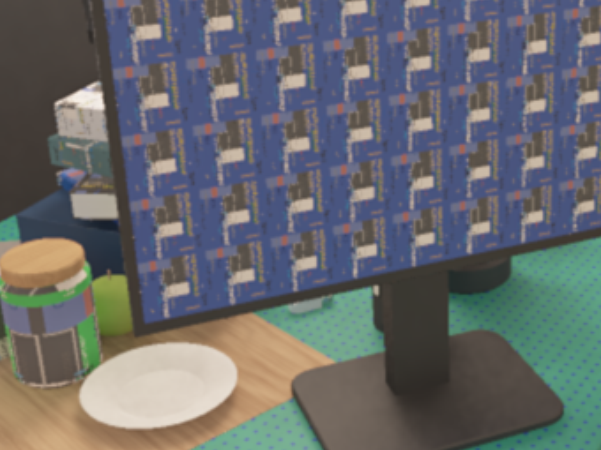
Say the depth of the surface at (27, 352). 115.1 centimetres
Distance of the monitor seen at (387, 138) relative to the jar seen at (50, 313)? 37.0 centimetres
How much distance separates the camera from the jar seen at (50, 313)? 113.2 centimetres
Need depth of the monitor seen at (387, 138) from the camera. 97.4 centimetres
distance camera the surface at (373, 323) 123.0 centimetres
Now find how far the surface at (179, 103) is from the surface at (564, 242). 38.6 centimetres
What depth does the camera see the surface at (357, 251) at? 100.8 centimetres
